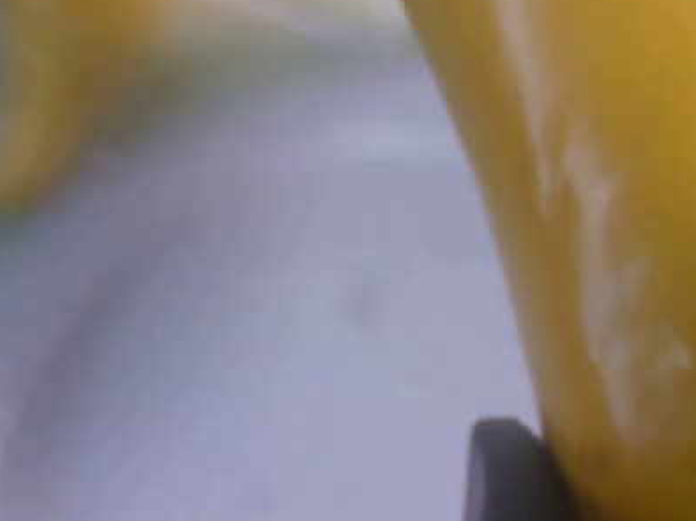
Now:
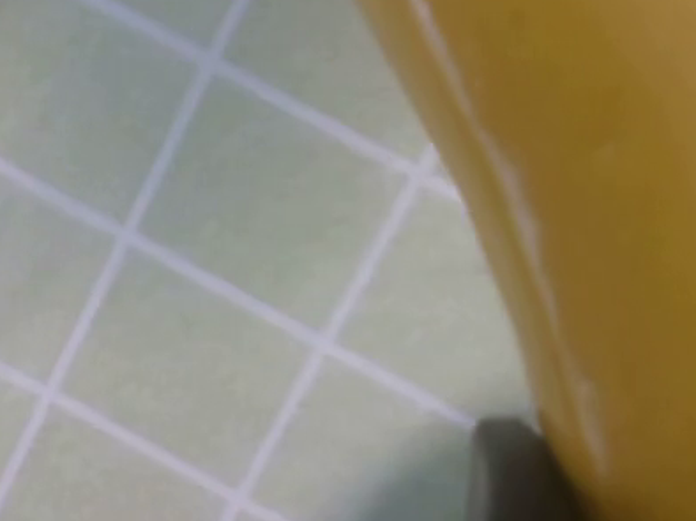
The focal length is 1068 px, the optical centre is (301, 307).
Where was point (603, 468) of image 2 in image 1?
moved
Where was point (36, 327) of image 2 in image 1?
out of view
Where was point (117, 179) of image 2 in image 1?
out of view
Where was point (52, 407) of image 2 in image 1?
out of view
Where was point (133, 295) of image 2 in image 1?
out of view
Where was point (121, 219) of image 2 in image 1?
out of view
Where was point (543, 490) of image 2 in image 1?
on the gripper
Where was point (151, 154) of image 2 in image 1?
out of view
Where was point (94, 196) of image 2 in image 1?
out of view
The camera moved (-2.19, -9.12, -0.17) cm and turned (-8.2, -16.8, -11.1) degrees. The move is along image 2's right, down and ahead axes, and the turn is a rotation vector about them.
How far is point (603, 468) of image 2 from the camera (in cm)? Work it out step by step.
Same point in image 1: it moved, so can't triangulate
Estimated depth ≈ 9.2 cm
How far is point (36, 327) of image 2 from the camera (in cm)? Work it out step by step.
Same point in image 1: out of view, so can't triangulate
Estimated depth ≈ 23.0 cm
